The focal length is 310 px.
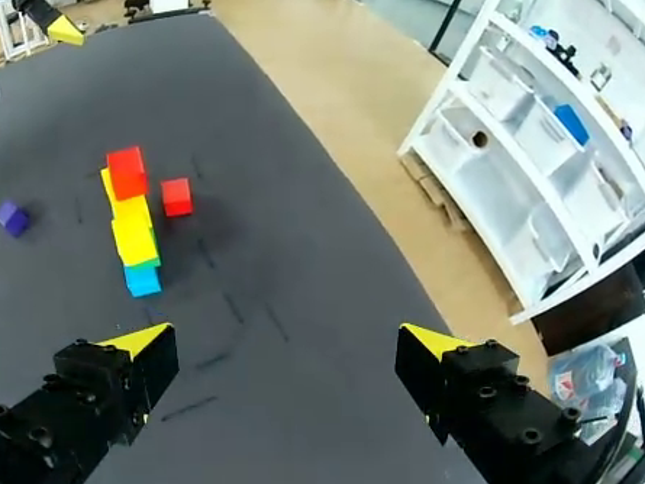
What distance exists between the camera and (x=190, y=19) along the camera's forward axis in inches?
21.92

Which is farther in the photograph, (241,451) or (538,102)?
(538,102)

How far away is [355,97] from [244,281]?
1770mm

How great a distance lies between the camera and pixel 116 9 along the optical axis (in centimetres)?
173.1

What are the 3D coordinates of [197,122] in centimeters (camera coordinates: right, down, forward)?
(-18.1, -17.4, 39.7)

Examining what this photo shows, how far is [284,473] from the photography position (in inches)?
8.98

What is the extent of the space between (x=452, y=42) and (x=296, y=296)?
10.661 ft

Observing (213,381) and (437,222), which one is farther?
(437,222)

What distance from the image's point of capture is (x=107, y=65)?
0.407 meters

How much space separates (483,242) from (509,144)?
597 mm

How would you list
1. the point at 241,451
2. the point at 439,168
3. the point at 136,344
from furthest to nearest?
1. the point at 439,168
2. the point at 241,451
3. the point at 136,344

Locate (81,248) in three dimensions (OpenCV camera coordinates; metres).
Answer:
(-0.264, 0.012, 0.263)

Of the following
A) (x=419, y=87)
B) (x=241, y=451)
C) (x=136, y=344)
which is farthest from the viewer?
(x=419, y=87)

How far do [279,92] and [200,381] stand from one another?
45.8cm

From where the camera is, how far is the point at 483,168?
153.5 centimetres

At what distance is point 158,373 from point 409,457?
30.6cm

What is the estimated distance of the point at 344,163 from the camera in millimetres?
1471

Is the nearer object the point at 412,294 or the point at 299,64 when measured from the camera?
the point at 412,294

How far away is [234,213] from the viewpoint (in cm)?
34.6

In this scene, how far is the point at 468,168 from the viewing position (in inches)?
58.69

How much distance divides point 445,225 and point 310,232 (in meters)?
1.280

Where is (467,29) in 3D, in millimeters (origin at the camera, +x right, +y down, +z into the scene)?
(1478, -2024, 2215)

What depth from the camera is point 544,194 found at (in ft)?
3.315
